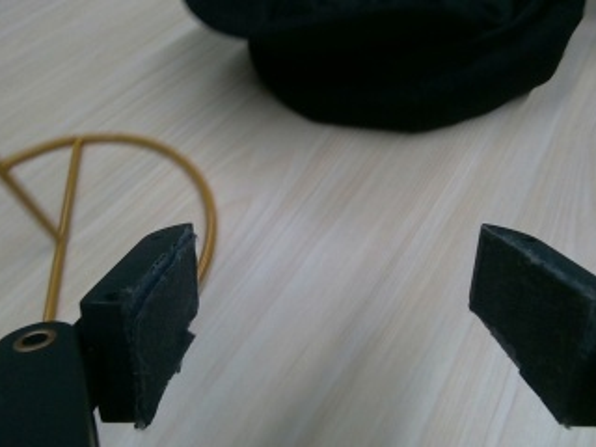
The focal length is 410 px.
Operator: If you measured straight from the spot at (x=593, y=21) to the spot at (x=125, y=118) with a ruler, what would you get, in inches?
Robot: Roughly 14.6 inches.
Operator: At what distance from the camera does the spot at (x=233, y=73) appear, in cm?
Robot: 29.3 centimeters, roughly.
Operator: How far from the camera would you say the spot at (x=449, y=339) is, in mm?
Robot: Its depth is about 181 millimeters.
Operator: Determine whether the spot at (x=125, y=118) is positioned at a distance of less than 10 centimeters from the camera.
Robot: no
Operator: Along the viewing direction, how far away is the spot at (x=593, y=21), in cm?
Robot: Its depth is about 32.5 centimeters.
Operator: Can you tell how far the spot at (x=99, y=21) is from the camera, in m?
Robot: That's 0.338 meters.
